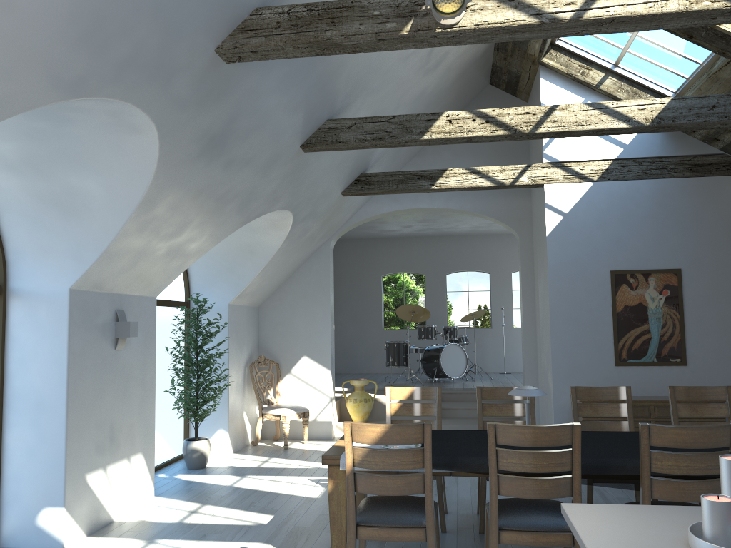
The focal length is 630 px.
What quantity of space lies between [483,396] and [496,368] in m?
8.43

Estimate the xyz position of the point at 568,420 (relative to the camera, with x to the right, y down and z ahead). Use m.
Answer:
(2.22, 1.61, 6.93)

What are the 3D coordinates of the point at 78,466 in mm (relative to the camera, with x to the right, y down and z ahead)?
(-2078, 1395, 4589)

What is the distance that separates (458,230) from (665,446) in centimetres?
1005

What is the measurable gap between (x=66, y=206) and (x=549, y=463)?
3.55 m

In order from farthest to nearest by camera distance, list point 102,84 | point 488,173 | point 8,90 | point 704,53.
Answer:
point 488,173
point 704,53
point 102,84
point 8,90

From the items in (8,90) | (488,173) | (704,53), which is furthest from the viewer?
(488,173)

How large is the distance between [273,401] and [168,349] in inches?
80.6

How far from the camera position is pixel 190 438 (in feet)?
23.1

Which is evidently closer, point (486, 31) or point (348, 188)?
point (486, 31)

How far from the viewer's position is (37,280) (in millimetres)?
4581

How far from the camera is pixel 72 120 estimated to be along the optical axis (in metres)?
3.71

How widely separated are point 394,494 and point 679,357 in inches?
188

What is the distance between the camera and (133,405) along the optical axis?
17.6ft

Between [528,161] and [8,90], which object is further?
[528,161]

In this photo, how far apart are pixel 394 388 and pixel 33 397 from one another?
2721 millimetres

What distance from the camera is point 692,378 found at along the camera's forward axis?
22.3 ft

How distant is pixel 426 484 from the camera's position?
329 centimetres

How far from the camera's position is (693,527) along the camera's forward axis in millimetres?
1829

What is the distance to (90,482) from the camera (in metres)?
4.73

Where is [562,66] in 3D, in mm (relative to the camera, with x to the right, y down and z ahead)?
(2220, -2349, 7147)

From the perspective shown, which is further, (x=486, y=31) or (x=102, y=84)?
(x=486, y=31)

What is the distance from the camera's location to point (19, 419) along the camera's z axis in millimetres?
4516
